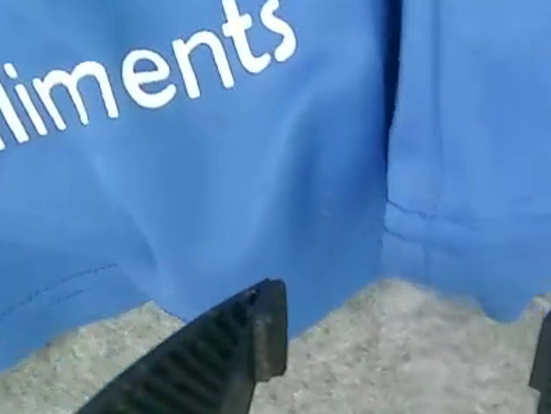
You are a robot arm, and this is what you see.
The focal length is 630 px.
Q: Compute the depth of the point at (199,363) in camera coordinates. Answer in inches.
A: 4.1 in
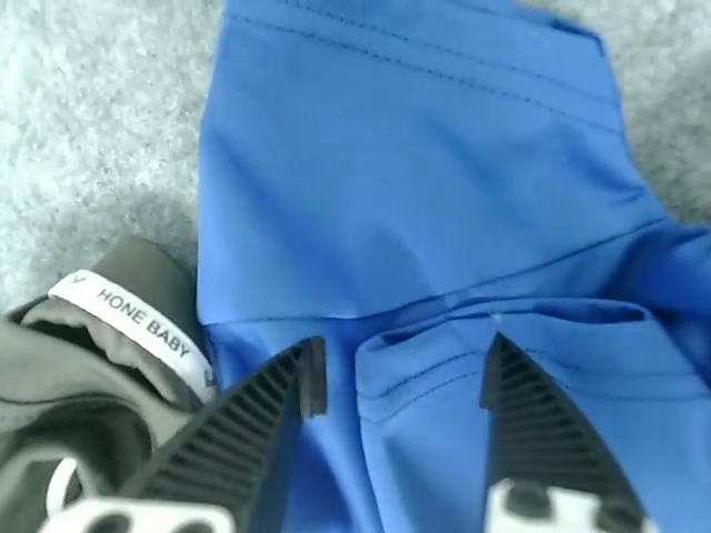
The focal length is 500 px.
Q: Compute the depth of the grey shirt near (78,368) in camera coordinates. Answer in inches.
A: 5.3 in
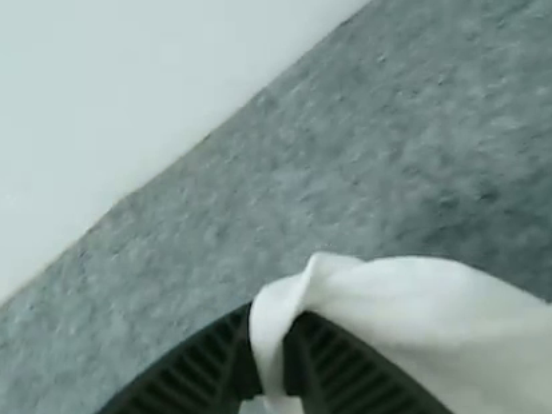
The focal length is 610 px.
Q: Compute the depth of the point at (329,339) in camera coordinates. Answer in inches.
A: 4.6 in
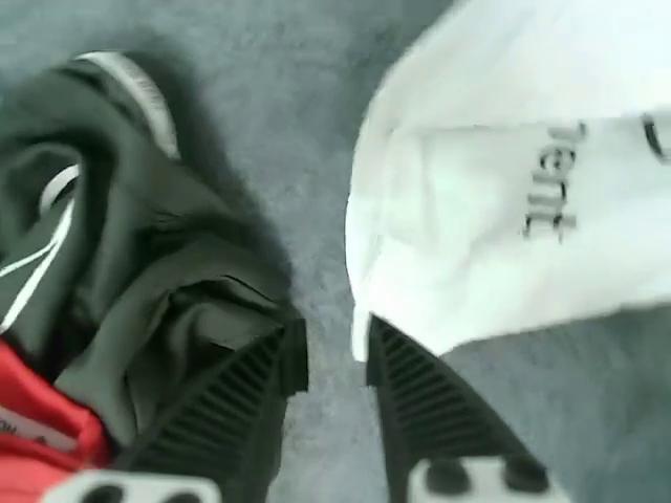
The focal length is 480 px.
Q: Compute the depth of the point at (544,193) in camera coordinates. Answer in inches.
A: 7.1 in
